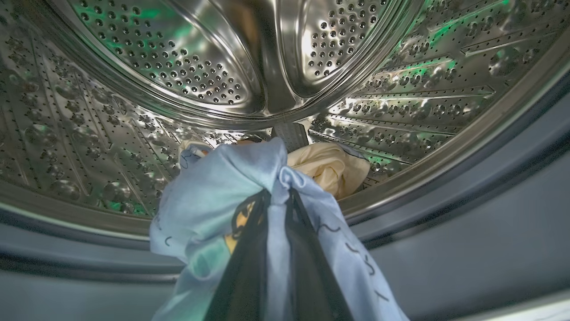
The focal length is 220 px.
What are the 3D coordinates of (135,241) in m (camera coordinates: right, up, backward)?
(-0.117, -0.067, -0.171)

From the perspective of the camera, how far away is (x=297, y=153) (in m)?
0.30

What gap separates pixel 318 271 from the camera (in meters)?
0.06

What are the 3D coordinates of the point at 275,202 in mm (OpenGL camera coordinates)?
(-3, -18, -86)

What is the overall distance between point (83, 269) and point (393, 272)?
207mm

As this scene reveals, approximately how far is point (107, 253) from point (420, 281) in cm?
21.4

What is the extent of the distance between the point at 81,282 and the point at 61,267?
15mm

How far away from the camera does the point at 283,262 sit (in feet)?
0.23

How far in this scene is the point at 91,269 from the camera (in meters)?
0.14

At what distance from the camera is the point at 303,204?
91mm

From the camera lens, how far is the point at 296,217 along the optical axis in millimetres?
81

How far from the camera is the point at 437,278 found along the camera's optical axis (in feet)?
0.42

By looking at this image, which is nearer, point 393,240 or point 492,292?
point 492,292

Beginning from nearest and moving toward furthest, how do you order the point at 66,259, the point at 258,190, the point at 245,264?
1. the point at 245,264
2. the point at 258,190
3. the point at 66,259

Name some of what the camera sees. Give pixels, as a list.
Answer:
- blue printed garment (213, 191)

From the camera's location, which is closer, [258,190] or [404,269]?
[258,190]

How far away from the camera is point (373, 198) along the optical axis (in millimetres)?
188

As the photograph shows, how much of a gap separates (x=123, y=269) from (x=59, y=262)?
3.8 cm
